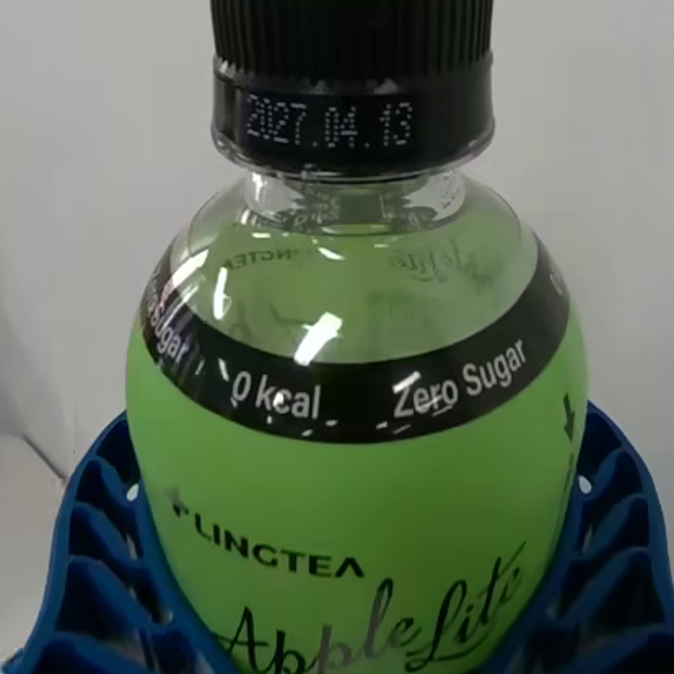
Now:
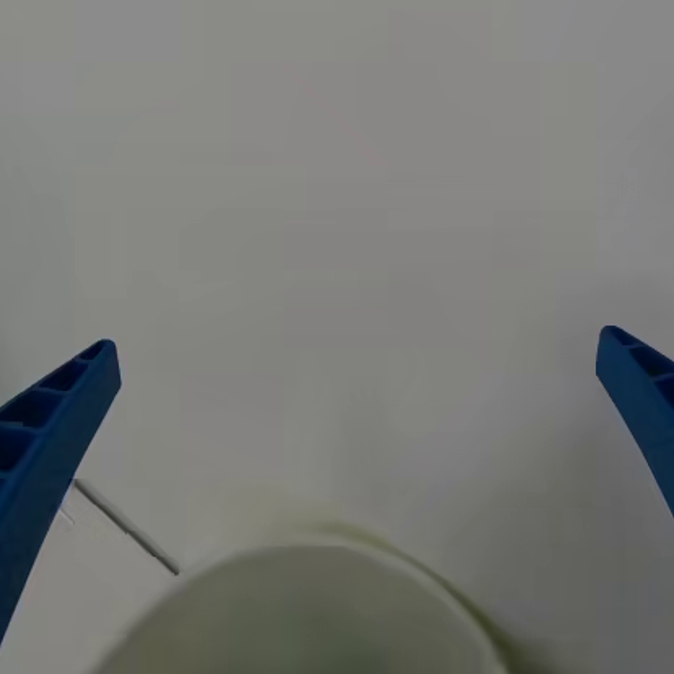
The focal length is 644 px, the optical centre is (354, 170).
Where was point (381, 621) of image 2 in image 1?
out of view
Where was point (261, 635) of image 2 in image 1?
out of view
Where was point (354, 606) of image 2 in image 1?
out of view
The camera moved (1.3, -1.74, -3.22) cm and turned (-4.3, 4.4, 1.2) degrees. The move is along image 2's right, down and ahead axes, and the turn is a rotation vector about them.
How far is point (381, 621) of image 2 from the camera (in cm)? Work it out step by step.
In image 1: out of view, so can't triangulate
Depth: about 33.9 cm
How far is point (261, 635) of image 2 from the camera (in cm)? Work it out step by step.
In image 1: out of view, so can't triangulate
Depth: about 35.8 cm
